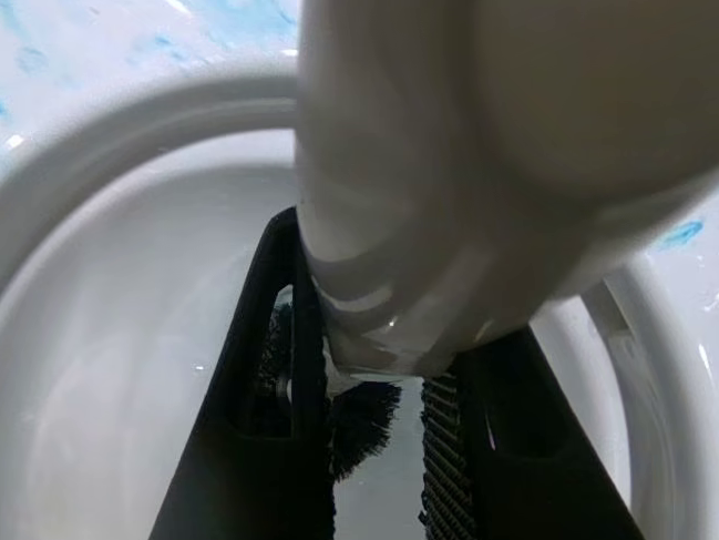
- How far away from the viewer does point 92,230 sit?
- about 0.298m
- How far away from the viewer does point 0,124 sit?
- about 0.233m
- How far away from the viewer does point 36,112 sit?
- about 0.234m
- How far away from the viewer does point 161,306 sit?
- about 0.353m
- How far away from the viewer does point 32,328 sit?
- about 0.303m
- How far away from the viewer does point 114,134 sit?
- about 0.253m
